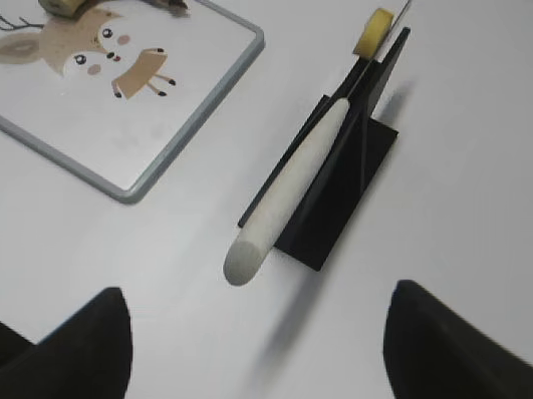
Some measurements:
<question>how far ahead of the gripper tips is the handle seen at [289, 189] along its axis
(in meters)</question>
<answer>0.150 meters.</answer>
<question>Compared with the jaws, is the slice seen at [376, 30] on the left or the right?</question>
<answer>Right.</answer>
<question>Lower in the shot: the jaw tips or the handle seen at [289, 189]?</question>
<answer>The jaw tips.</answer>
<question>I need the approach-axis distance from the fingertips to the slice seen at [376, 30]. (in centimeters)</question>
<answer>24.0 centimeters.</answer>
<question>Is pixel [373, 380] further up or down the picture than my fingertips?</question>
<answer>Down.</answer>
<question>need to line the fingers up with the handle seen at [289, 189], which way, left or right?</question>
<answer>Right.</answer>
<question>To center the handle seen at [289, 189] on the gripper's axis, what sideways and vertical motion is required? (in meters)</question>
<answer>0.018 meters to the right, then 0.022 meters down.</answer>
